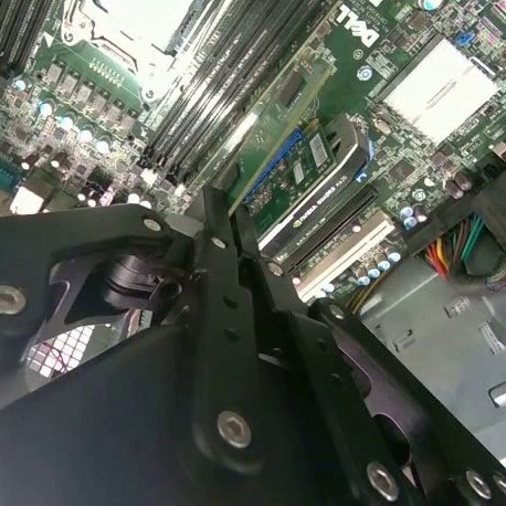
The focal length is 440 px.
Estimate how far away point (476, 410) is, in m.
0.212
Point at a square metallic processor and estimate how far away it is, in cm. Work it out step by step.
Pixel: (441, 88)
Edge pixels: (409, 64), (468, 119)
Apparent size = √((468 - 409)² + (119 - 64)²) = 81 px
Physical size ≈ 4.6 cm
Distance = focal length · physical size / apparent size = 440 · 4.6 / 81 = 25.0 cm
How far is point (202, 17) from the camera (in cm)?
23.6
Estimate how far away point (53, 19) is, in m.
0.249
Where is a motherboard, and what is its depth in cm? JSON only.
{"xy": [348, 103], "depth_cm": 25.5}
